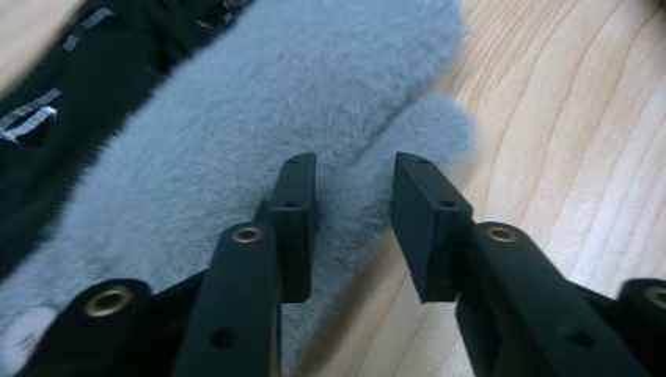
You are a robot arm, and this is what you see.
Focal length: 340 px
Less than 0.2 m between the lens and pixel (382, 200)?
Yep.
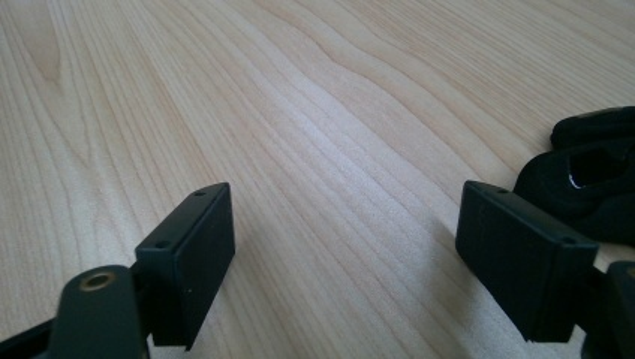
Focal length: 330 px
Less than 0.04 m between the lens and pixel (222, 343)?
Nope.
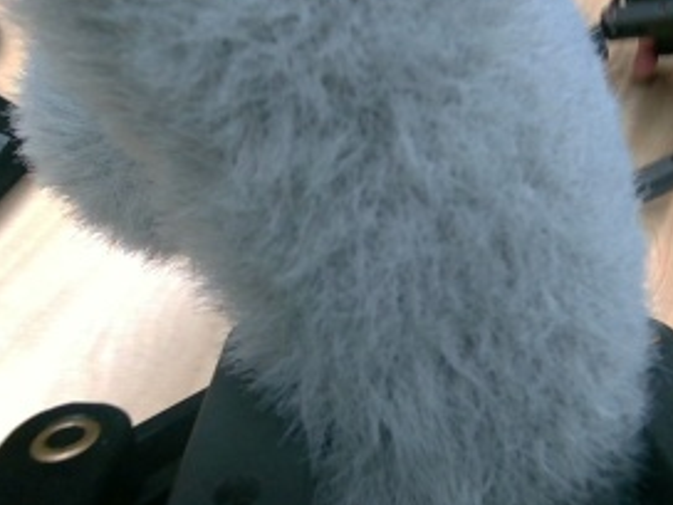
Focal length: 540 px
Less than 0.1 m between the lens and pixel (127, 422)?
Yep.
